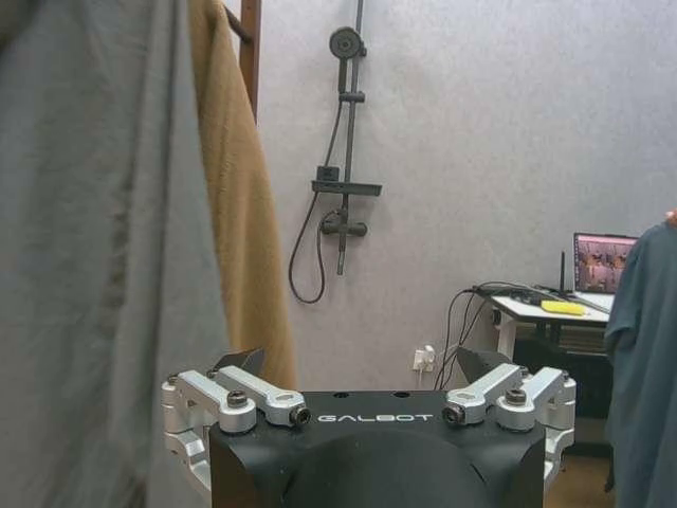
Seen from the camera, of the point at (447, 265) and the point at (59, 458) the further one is the point at (447, 265).
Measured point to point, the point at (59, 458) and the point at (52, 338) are 0.09 metres apart.
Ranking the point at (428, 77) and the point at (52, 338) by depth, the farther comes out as the point at (428, 77).
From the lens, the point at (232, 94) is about 0.34 metres away.
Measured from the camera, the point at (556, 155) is 1.71 metres away.
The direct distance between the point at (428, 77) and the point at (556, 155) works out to 0.62 metres.
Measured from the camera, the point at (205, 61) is 0.32 metres away.
